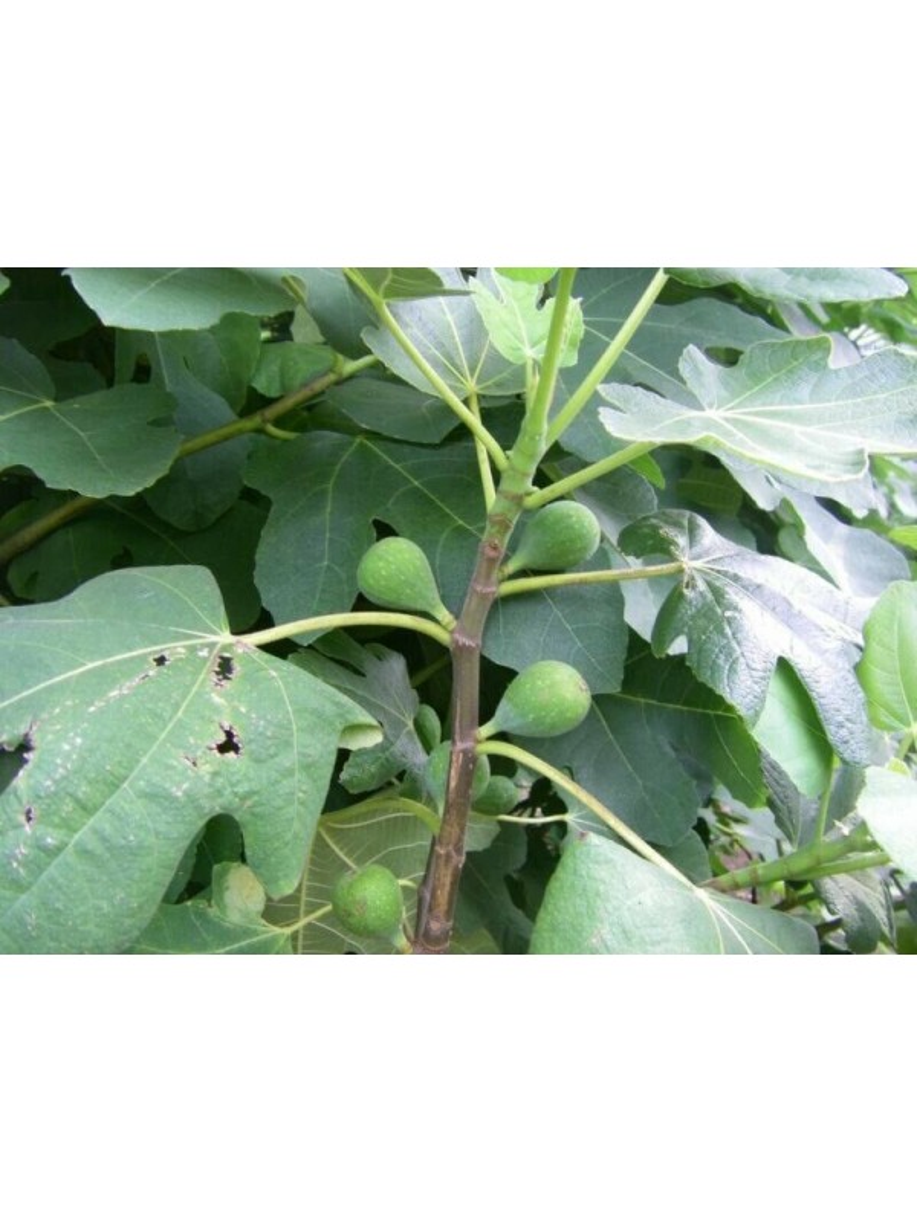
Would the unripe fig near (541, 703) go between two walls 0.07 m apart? yes
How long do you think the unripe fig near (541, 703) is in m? 0.049
